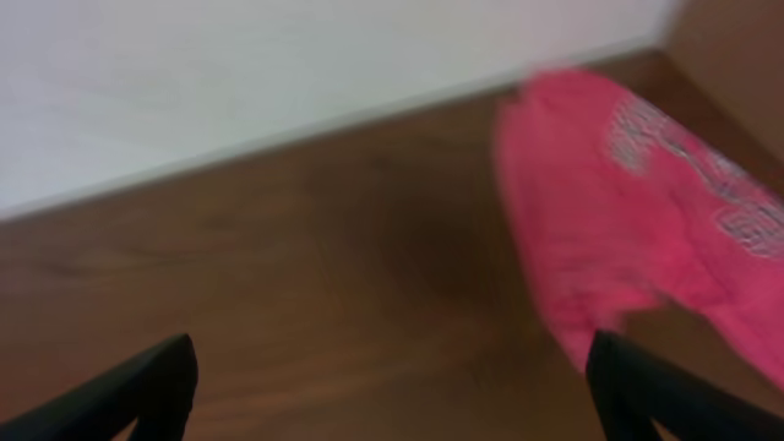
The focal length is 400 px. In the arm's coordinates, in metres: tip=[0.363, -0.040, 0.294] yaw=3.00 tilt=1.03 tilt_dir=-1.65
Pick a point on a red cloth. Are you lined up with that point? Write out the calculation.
Red cloth: at (646, 222)
Spot straight below the gripper: below the picture
Gap right in the picture: about 0.252 m
Gap up in the picture: about 0.216 m
Picture right, in the arm's axes = (cos(yaw), sin(yaw)) = (cos(3.00), sin(3.00)) = (-0.990, 0.141)
Picture up, in the arm's axes = (-sin(yaw), cos(yaw)) = (-0.141, -0.990)
Move = gap right * picture right + gap up * picture up = 0.252 * (-0.990, 0.141) + 0.216 * (-0.141, -0.990) = (-0.280, -0.178) m
Goal = tip + move = (0.363, -0.040) + (-0.280, -0.178) = (0.083, -0.218) m
Length of the move = sqrt((-0.280)^2 + (-0.178)^2) = 0.332 m
Lined up (within 0.02 m)? 0.332 >= 0.02, so no
